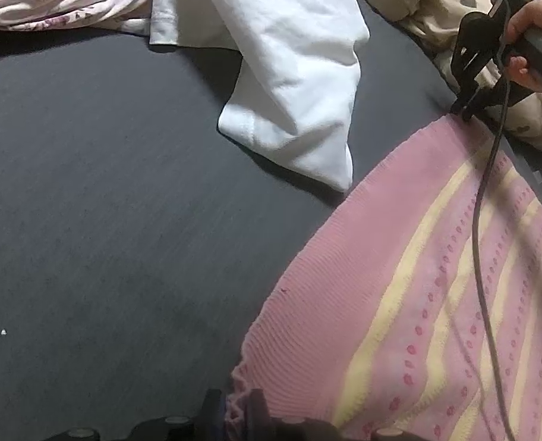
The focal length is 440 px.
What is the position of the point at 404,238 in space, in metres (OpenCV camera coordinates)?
(0.090, 0.010, 0.288)

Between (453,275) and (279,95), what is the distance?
7.04 inches

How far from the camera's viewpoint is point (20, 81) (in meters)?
0.196

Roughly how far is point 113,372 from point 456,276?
0.825 ft

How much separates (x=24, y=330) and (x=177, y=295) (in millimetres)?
66

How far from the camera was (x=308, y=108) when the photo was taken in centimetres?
24.2

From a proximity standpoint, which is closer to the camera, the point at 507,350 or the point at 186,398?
the point at 186,398

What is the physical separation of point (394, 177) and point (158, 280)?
0.213m

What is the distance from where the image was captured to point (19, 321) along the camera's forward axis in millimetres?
138

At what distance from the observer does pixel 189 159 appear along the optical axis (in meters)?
0.228

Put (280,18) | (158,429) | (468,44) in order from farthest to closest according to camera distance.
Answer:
(468,44)
(280,18)
(158,429)

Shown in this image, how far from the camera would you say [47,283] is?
152mm

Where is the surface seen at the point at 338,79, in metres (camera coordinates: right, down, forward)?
(0.041, -0.086, 0.257)

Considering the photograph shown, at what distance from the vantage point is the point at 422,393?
215mm

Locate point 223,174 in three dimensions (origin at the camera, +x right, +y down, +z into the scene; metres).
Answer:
(-0.025, -0.025, 0.234)

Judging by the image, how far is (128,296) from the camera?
168 millimetres

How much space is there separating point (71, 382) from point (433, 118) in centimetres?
44.7

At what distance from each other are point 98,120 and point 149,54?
0.075 m

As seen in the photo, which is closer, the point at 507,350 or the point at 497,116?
the point at 507,350

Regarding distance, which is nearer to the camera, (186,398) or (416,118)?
(186,398)

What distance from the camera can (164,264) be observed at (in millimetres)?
185

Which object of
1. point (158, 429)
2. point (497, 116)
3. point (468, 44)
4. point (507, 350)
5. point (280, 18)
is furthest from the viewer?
point (497, 116)

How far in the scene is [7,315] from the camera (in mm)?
137
